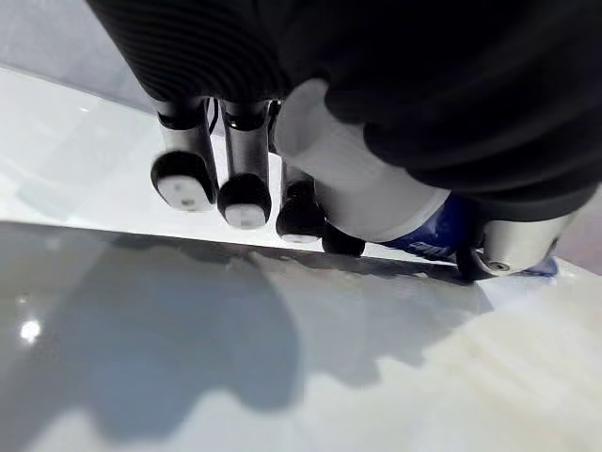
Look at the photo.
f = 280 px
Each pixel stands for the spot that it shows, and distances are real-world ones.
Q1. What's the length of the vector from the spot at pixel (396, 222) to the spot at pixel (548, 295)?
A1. about 13.7cm

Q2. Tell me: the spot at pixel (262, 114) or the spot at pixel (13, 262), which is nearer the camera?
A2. the spot at pixel (13, 262)

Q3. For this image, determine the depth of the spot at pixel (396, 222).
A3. about 7.2cm

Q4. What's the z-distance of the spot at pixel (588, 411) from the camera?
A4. about 10.5cm

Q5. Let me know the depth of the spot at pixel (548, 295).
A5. about 15.2cm

